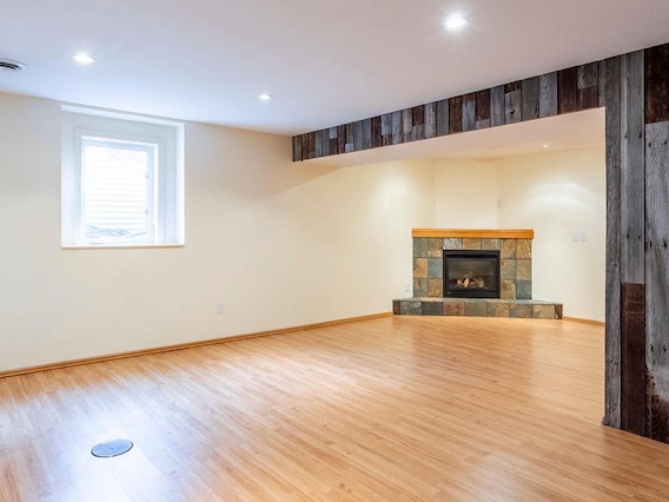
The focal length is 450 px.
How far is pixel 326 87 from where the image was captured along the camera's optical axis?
145 inches

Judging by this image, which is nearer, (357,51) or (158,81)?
(357,51)

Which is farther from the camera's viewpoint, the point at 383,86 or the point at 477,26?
the point at 383,86

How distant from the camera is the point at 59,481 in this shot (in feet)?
7.41

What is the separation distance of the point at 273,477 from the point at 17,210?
3.34 metres

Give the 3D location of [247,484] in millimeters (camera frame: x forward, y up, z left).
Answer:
(2247, -1159, 430)

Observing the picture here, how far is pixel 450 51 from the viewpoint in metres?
2.92

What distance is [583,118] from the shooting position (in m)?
3.33

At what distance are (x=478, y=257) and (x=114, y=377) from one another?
5518 mm

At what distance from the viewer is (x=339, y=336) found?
5.61m

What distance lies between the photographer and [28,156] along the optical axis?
402 cm

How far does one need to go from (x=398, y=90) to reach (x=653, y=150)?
183 cm

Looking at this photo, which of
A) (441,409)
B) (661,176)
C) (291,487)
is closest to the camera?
(291,487)

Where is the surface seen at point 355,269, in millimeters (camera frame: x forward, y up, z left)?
(6594, -264, -296)

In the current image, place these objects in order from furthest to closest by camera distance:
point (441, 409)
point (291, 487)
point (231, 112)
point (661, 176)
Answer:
point (231, 112) > point (441, 409) > point (661, 176) > point (291, 487)

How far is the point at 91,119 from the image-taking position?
14.7 ft

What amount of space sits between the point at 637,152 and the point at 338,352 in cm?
318

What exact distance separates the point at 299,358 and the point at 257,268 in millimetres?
1439

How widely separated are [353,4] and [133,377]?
3395mm

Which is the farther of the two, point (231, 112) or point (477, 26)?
point (231, 112)

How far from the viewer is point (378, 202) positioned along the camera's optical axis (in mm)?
6910

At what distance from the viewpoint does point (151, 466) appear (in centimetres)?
242

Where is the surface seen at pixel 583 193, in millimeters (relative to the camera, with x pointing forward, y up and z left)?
(6434, 799, -3480)
